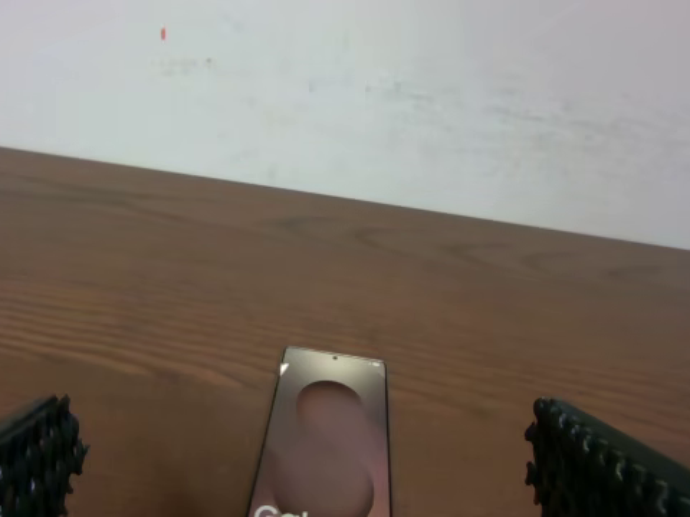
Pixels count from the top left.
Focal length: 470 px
Depth of the pale wall near (x=426, y=99) from the viewer? Tell me briefly. Answer missing if you can't see it.

About 21.7 in.

Would you say point (x=387, y=364) sits under 40 in away from the camera?

Yes.

Depth ordering question: point (x=278, y=33) in front of the phone relative to the camera? Answer missing if you can't see it.

No.

Estimate the distance from the camera to point (x=459, y=224). Tell me briefly.

The depth is 23.9 in.

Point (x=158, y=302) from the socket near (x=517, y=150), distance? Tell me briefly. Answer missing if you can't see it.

missing

